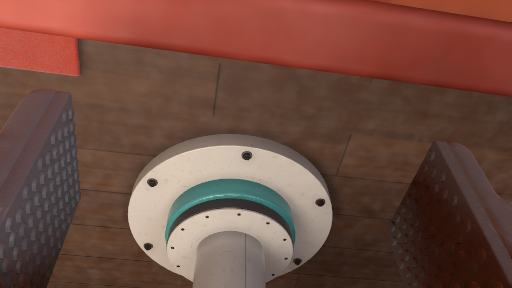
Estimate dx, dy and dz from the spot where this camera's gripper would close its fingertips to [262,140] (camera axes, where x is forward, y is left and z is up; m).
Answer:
(0.962, -0.017, 0.016)

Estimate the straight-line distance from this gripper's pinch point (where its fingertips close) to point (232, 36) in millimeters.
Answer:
39

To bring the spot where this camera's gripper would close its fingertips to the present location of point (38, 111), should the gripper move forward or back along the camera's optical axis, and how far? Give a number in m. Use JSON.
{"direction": "back", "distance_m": 0.027}

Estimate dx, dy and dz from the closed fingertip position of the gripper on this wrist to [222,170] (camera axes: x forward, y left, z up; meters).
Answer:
(0.972, 0.079, -0.056)

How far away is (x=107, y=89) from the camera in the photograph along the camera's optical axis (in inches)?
39.73

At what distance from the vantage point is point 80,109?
1041mm

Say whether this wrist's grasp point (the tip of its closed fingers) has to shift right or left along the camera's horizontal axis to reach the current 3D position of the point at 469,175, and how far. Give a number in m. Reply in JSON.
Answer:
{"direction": "right", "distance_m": 0.055}

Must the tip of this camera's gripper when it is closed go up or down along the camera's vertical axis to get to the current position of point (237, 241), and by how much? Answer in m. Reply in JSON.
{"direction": "down", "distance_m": 0.221}

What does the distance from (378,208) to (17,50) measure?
3.139 ft

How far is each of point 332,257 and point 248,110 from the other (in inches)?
23.53

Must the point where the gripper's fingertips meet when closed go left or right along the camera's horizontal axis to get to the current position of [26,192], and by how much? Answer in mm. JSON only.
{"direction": "left", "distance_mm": 43}

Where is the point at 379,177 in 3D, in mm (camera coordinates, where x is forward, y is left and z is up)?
(1192, -320, -87)

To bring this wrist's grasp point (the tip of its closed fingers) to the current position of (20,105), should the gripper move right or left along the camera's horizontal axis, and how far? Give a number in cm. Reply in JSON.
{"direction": "left", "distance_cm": 5.2}

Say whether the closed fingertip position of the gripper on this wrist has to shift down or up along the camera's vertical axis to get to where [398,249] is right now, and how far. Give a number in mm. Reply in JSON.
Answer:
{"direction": "down", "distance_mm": 24}

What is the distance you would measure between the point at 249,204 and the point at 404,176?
42.0cm

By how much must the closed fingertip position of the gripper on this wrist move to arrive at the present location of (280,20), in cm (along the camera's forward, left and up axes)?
(0.1, -0.9, 4.3)

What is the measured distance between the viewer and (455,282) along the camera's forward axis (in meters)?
0.108

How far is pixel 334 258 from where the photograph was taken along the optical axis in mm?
1399

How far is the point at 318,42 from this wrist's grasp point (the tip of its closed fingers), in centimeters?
4.3

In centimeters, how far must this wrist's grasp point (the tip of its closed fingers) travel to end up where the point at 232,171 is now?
97.9
